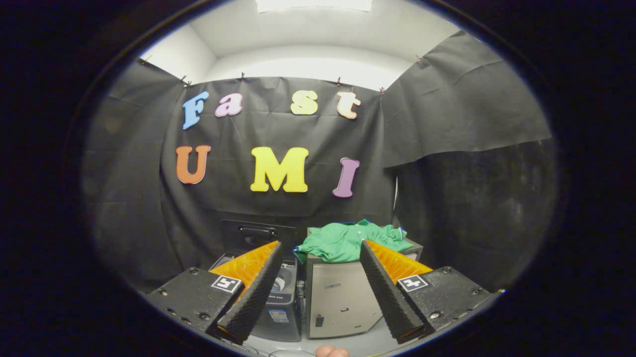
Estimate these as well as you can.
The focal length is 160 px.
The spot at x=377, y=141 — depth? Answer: It's 109.4 cm away.
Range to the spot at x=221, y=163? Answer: The depth is 89.6 cm.
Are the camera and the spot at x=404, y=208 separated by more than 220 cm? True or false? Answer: false
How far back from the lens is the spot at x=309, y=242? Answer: 50.8 cm, roughly.
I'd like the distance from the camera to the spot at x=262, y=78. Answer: Estimated at 93.2 cm.
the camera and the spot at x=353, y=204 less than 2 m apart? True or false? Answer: true
